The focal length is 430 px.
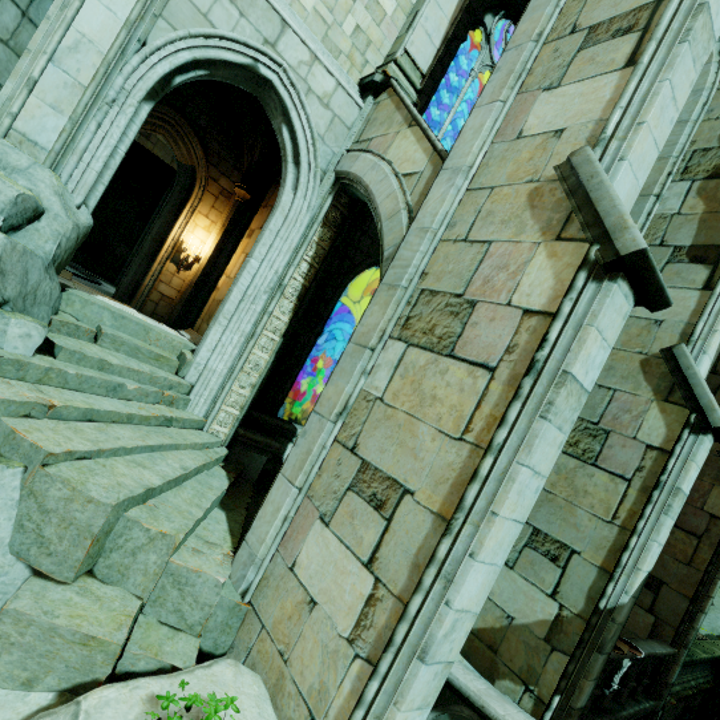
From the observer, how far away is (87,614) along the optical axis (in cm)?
382

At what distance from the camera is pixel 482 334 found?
4054 mm

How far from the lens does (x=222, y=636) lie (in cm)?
462

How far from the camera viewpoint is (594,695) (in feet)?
22.6

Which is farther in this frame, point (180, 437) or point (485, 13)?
point (485, 13)

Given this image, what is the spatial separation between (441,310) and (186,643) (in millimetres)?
4404

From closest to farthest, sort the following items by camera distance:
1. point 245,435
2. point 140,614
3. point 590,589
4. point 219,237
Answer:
point 140,614 → point 590,589 → point 245,435 → point 219,237

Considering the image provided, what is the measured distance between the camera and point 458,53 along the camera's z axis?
10.4 meters

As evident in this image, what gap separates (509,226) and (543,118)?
54.1 inches

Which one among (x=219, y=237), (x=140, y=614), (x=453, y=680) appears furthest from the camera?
(x=219, y=237)

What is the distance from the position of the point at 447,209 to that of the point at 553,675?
260 inches

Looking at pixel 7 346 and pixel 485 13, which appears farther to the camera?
pixel 485 13

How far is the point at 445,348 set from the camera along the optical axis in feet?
14.1

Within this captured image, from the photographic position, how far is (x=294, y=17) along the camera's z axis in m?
7.25

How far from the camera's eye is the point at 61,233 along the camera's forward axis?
5.62 metres

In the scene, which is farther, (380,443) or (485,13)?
(485,13)

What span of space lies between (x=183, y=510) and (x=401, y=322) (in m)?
3.45

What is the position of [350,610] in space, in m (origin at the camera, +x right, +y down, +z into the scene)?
(-0.09, 2.26, 3.77)

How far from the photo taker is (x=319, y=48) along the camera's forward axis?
7611 mm

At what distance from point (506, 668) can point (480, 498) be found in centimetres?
490

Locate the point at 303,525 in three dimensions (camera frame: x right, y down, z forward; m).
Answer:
(-0.63, 1.83, 4.64)

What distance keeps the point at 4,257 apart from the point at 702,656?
1893cm

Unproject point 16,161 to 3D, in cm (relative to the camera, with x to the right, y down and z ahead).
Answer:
(-429, -247, 529)
